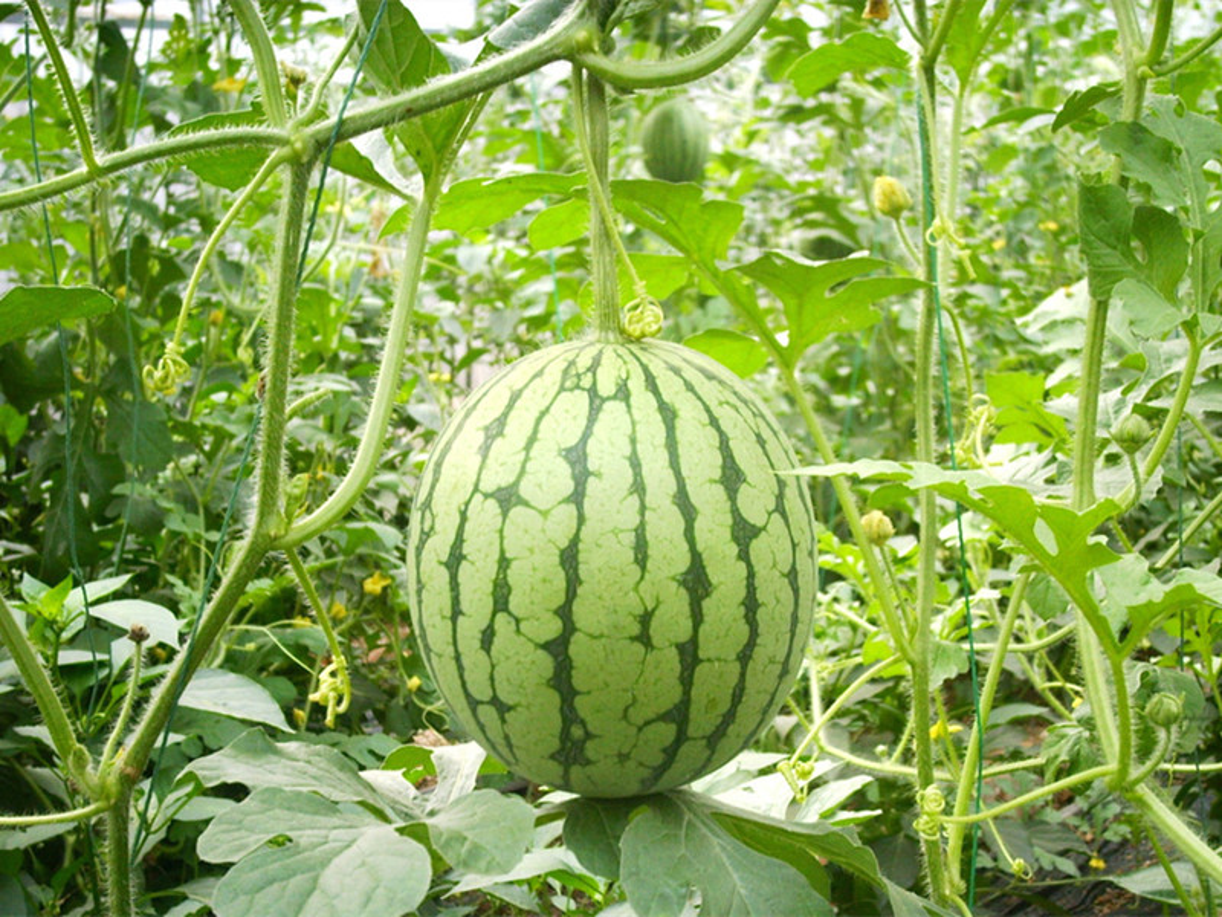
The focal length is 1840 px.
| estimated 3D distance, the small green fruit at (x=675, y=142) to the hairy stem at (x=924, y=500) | 45.4 inches. |
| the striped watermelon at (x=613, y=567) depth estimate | 30.9 inches. |
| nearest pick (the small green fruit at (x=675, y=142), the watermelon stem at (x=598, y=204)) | The watermelon stem. |
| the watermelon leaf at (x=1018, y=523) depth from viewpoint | 31.4 inches. |
